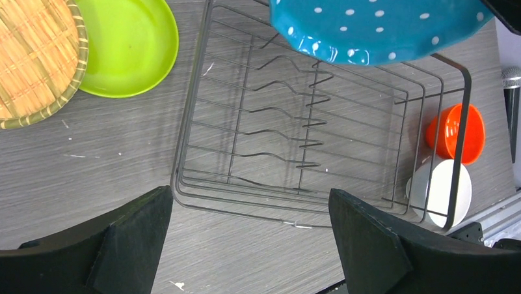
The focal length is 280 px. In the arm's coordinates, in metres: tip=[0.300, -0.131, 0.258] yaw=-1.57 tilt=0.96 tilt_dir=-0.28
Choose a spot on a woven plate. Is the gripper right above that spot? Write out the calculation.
Woven plate: at (24, 58)
Going straight down, the gripper lands at: (184, 177)
Gap right in the picture ≈ -0.170 m
Gap up in the picture ≈ 0.126 m
Picture right, in the arm's axes = (cos(yaw), sin(yaw)) = (cos(-1.57), sin(-1.57)) = (0.001, -1.000)
Picture up, in the arm's axes = (-sin(yaw), cos(yaw)) = (1.000, 0.001)
Move = gap right × picture right + gap up × picture up = -0.170 × (0.001, -1.000) + 0.126 × (1.000, 0.001) = (0.126, 0.170) m
New position = tip + move = (0.300, -0.131) + (0.126, 0.170) = (0.426, 0.039) m
Distance to move = √(0.126² + 0.170²) = 0.212 m
Lined up (within 0.02 m)? 0.212 ≥ 0.02, so no
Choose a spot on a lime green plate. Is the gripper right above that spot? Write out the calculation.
Lime green plate: at (128, 45)
Going straight down, the gripper lands at: (184, 177)
Gap right in the picture ≈ -0.071 m
Gap up in the picture ≈ 0.161 m
Picture right, in the arm's axes = (cos(yaw), sin(yaw)) = (cos(-1.57), sin(-1.57)) = (0.001, -1.000)
Picture up, in the arm's axes = (-sin(yaw), cos(yaw)) = (1.000, 0.001)
Move = gap right × picture right + gap up × picture up = -0.071 × (0.001, -1.000) + 0.161 × (1.000, 0.001) = (0.161, 0.071) m
New position = tip + move = (0.300, -0.131) + (0.161, 0.071) = (0.461, -0.060) m
Distance to move = √(0.161² + 0.071²) = 0.176 m
Lined up (within 0.02 m)? 0.176 ≥ 0.02, so no
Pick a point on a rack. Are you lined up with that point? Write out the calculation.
Rack: at (317, 130)
Going straight down, the gripper lands at: (184, 177)
Gap right in the picture ≈ 0.205 m
Gap up in the picture ≈ 0.072 m
Picture right, in the arm's axes = (cos(yaw), sin(yaw)) = (cos(-1.57), sin(-1.57)) = (0.001, -1.000)
Picture up, in the arm's axes = (-sin(yaw), cos(yaw)) = (1.000, 0.001)
Move = gap right × picture right + gap up × picture up = 0.205 × (0.001, -1.000) + 0.072 × (1.000, 0.001) = (0.072, -0.205) m
New position = tip + move = (0.300, -0.131) + (0.072, -0.205) = (0.372, -0.336) m
Distance to move = √(0.072² + (-0.205)²) = 0.217 m
Lined up (within 0.02 m)? 0.217 ≥ 0.02, so no
